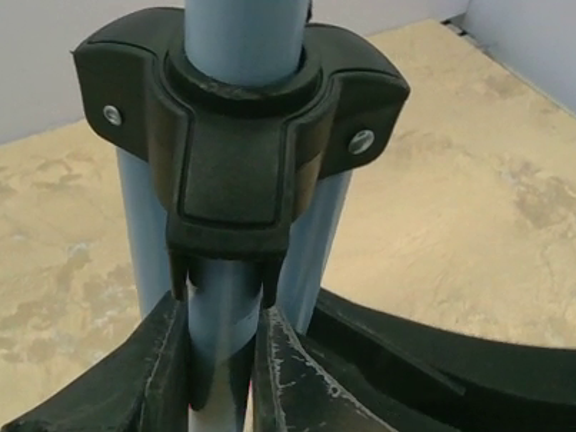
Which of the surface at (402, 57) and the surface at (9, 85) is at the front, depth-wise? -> The surface at (9, 85)
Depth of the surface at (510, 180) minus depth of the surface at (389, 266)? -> About 9.8 cm
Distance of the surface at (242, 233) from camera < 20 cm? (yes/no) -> Yes
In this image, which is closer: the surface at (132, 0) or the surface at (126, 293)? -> The surface at (126, 293)
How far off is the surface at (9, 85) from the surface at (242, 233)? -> About 47.9 cm
